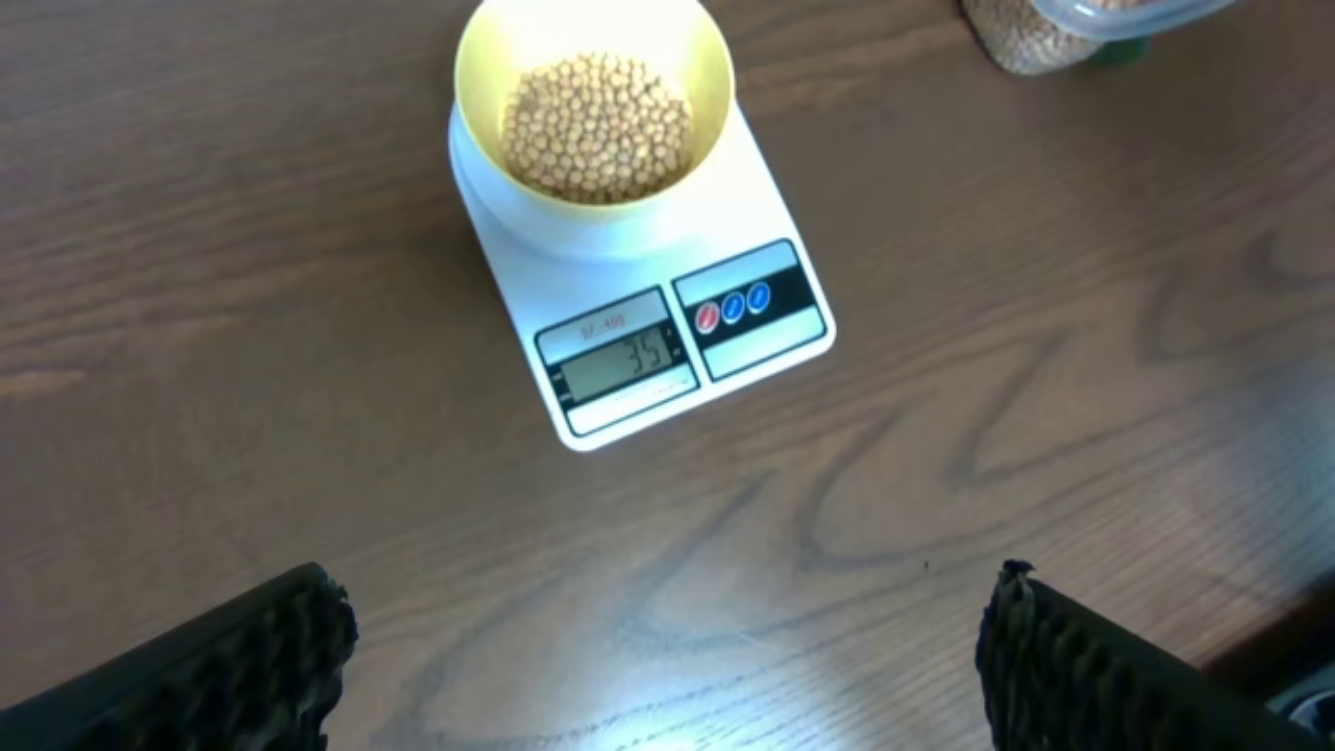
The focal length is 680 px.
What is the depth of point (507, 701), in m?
0.315
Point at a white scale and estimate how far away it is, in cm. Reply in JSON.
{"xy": [670, 305], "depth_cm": 33.8}
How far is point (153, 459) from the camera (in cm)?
31.7
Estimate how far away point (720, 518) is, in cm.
34.1
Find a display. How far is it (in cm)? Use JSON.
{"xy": [637, 355], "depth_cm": 33.3}
